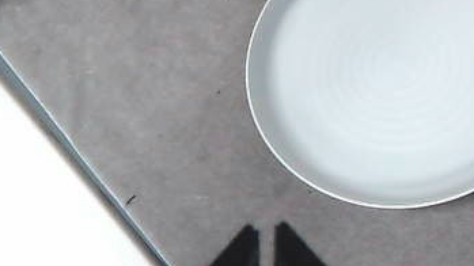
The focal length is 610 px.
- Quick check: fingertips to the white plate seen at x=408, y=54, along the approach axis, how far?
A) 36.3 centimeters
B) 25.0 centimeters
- B
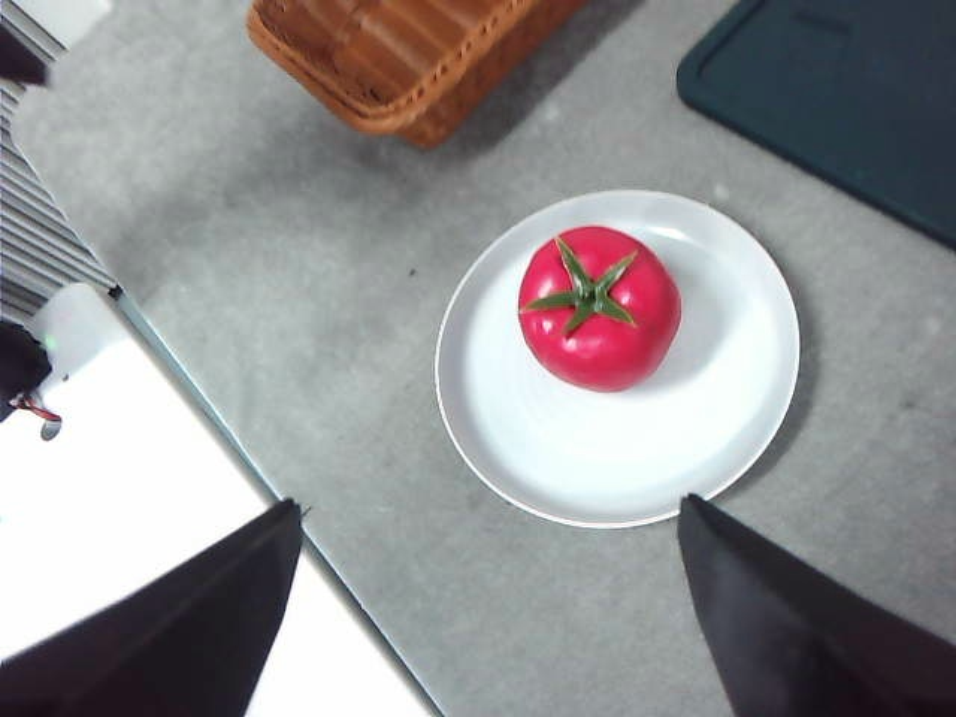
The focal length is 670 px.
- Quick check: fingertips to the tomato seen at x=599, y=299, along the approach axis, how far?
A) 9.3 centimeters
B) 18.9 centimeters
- B
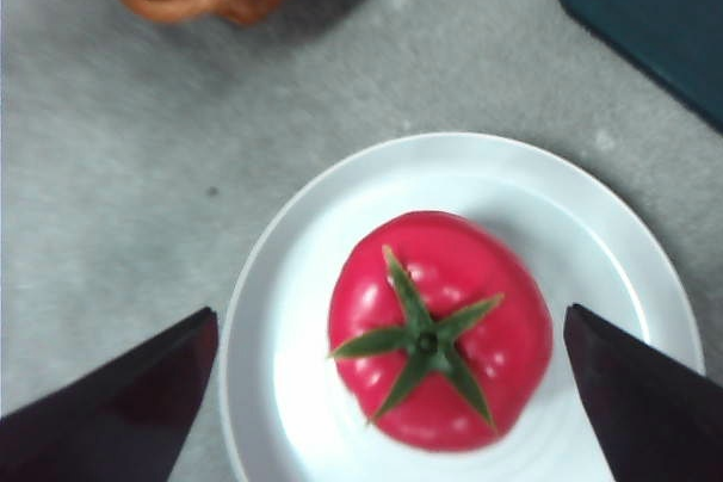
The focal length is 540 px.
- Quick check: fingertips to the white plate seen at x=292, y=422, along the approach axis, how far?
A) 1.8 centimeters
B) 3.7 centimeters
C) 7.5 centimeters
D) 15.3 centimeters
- C
